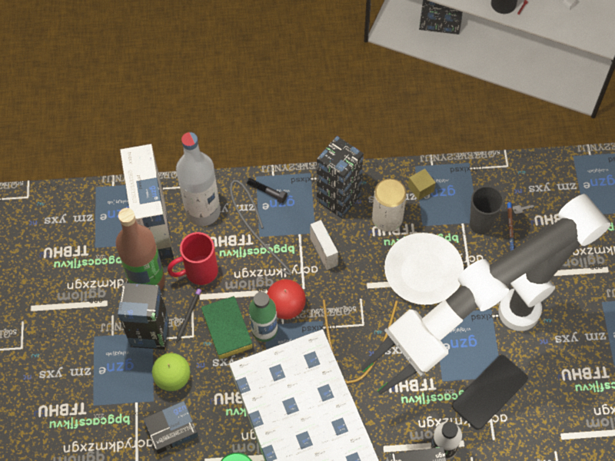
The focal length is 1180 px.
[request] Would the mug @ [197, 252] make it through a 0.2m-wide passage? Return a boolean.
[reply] true
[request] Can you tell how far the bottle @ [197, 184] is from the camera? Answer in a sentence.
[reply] Relative to the camera, the bottle @ [197, 184] sits at a depth of 2.4m.
